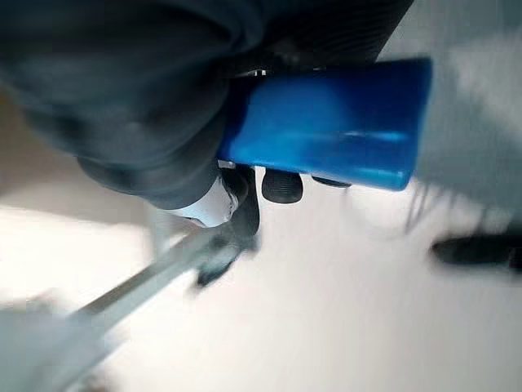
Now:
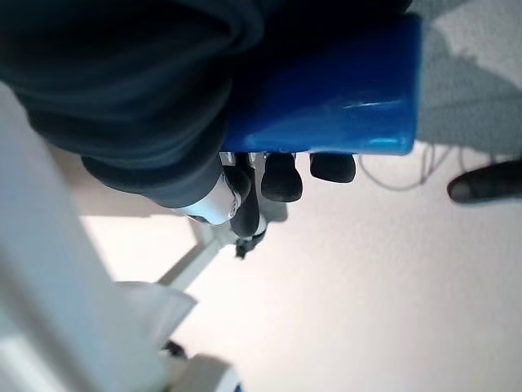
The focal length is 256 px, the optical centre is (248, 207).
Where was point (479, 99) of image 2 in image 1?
[477, 148]
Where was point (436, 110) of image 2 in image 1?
[433, 153]
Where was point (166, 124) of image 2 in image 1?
on the gripper
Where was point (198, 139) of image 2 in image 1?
on the gripper
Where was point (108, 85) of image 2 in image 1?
on the gripper
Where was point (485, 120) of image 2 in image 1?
[481, 170]
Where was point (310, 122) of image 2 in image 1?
moved
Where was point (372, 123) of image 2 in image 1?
on the gripper
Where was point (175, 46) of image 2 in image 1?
on the gripper
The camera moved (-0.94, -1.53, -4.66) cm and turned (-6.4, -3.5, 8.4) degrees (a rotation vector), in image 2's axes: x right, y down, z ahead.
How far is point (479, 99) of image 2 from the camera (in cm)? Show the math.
Same point in image 1: (477, 148)
Lens distortion: small
With the camera's turn undone = (477, 148) rotated by (6.4, 3.5, -8.4) degrees = (503, 74)
Shift in y = 74 - 99 = -25 px
Pixels from centre = 74 - 207 = -133 px
Depth = (focal length * move down - pixels from centre * move ahead) / shift = (256 * (-1.53) - (-133) * (-4.66)) / (-25) = (-391.68 - 619.78) / (-25) = -1011.46 / (-25) = 40.5 cm
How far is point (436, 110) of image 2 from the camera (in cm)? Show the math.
Same point in image 1: (433, 153)
Lens distortion: small
With the camera's turn undone = (433, 153) rotated by (6.4, 3.5, -8.4) degrees = (452, 89)
Shift in y = 89 - 110 = -21 px
Pixels from centre = 89 - 207 = -118 px
Depth = (focal length * move down - pixels from centre * move ahead) / shift = (256 * (-1.53) - (-118) * (-4.66)) / (-21) = (-391.68 - 549.88) / (-21) = -941.56 / (-21) = 44.8 cm
